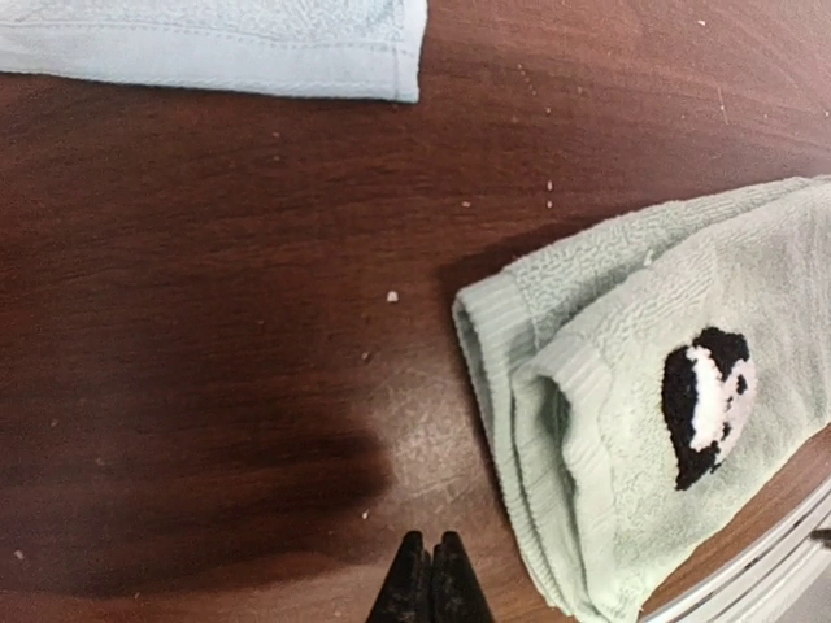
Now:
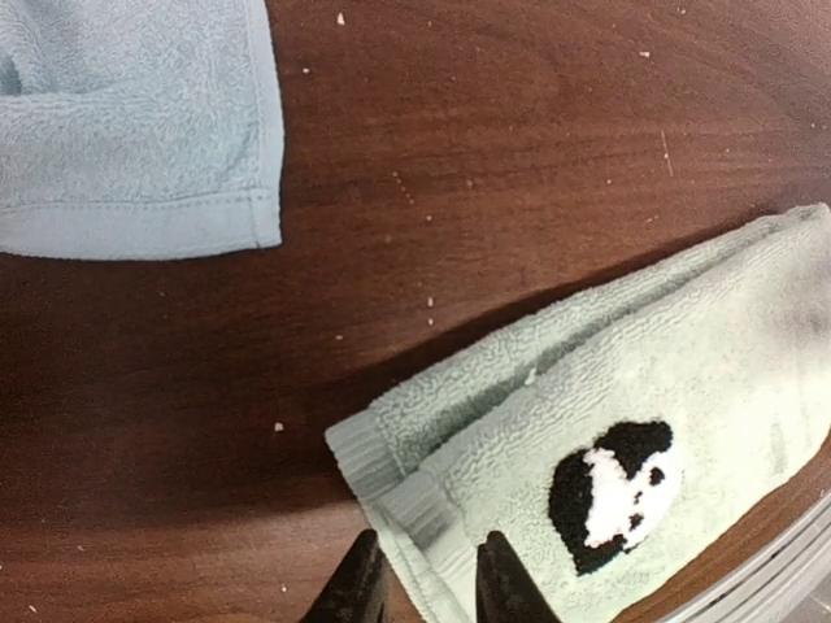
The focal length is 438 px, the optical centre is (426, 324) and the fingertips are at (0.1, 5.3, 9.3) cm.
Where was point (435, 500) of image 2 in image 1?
[591, 358]
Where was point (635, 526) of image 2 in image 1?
[725, 436]
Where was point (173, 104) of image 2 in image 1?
out of view
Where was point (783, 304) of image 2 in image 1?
[819, 251]
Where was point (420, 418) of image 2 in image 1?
[558, 283]
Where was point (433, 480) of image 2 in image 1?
[583, 339]
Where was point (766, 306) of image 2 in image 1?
[808, 248]
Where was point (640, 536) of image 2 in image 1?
[726, 452]
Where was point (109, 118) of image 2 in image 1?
out of view
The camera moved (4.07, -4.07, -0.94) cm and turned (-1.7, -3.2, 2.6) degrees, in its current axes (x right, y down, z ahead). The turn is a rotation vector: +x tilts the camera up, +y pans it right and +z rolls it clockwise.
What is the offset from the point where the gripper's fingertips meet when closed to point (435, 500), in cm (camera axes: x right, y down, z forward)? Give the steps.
In image 1: (591, 358)
Lens distortion: small
Without the rotation = (591, 358) rotated by (1.7, 3.2, -2.6) degrees = (620, 337)
Disparity in x = 620 − 435 = 185 px
Pixels from centre = 620 − 426 = 194 px
Depth = (focal length × move right − pixels from centre × move ahead) / disparity = (438 × 4.07 − 194 × (-0.94)) / 185 = (1782.66 − (-182.36)) / 185 = 1965.02 / 185 = 10.6 cm
Right of the camera ≈ 0.2 cm
Down from the camera ≈ 4.5 cm
From the fingertips = (right, down, depth) − fingertips = (0.2, 4.5, 10.6) − (0.1, 5.3, 9.3) = (0.1, -0.8, 1.3) cm
Between the fingers? maybe
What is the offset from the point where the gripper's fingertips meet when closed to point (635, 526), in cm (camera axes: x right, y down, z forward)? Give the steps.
In image 1: (725, 436)
Lens distortion: too large to triangulate
Depth ≈ 13.4 cm
Right of the camera ≈ 7.5 cm
Down from the camera ≈ 7.3 cm
From the fingertips = (right, down, depth) − fingertips = (7.5, 7.3, 13.4) − (0.1, 5.3, 9.3) = (7.4, 2.0, 4.1) cm
Between the fingers? no
